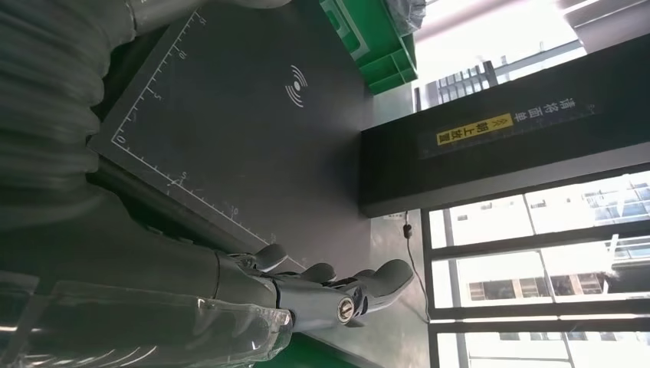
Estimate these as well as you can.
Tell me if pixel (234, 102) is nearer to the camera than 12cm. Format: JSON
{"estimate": false}
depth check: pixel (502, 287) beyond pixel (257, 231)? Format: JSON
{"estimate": true}
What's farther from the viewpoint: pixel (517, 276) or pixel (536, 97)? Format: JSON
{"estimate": "pixel (517, 276)"}
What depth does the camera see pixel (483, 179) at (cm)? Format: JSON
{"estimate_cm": 37.1}
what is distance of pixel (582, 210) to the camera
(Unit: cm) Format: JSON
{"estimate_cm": 267.1}
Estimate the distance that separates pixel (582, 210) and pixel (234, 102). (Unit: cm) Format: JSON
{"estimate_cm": 325.6}
